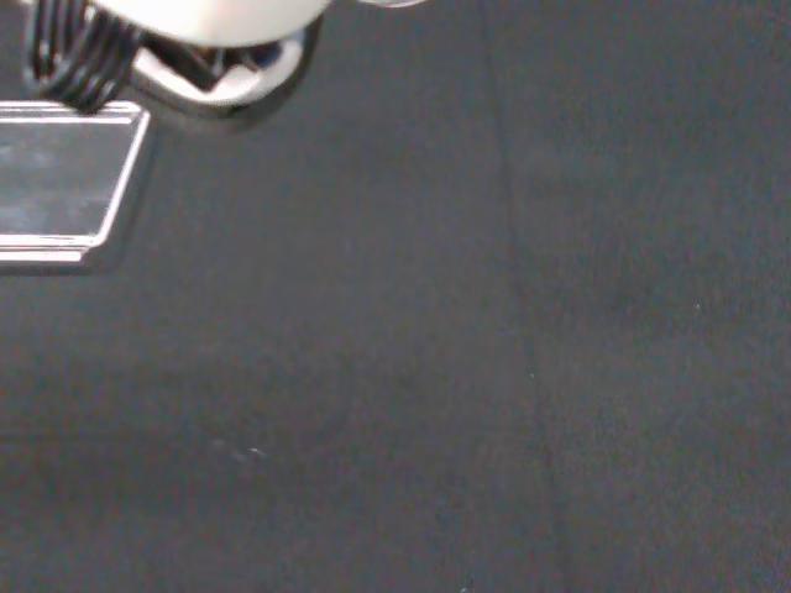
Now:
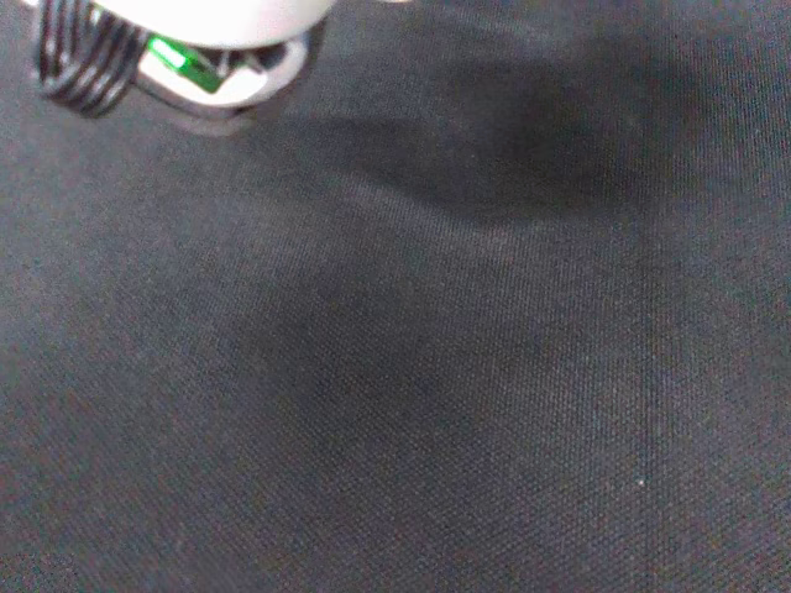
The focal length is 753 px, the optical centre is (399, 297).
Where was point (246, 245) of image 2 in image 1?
[341, 300]
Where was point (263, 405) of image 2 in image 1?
[370, 366]
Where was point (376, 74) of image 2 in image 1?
[383, 215]
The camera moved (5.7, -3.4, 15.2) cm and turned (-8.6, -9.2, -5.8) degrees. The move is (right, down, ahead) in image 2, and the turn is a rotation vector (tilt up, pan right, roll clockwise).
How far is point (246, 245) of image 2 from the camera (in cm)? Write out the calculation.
In image 1: (341, 300)
Lens distortion: small
With the camera's turn undone = (341, 300) rotated by (8.6, 9.2, 5.8) degrees = (468, 186)
Disparity in x = 468 − 246 = 222 px
Pixels from centre = 468 − 399 = 69 px
Depth = (focal length × move right − pixels from centre × move ahead) ÷ disparity = (753 × 5.7 − 69 × 15.2) ÷ 222 = (4292.1 − 1048.8) ÷ 222 = 3243.3 ÷ 222 = 14.6 cm
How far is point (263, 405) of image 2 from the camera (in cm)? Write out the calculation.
In image 1: (370, 366)
Lens distortion: small
With the camera's turn undone = (370, 366) rotated by (8.6, 9.2, 5.8) degrees = (490, 256)
Disparity in x = 490 − 263 = 227 px
Pixels from centre = 490 − 399 = 91 px
Depth = (focal length × move right − pixels from centre × move ahead) ÷ disparity = (753 × 5.7 − 91 × 15.2) ÷ 227 = (4292.1 − 1383.2) ÷ 227 = 2908.9 ÷ 227 = 12.8 cm
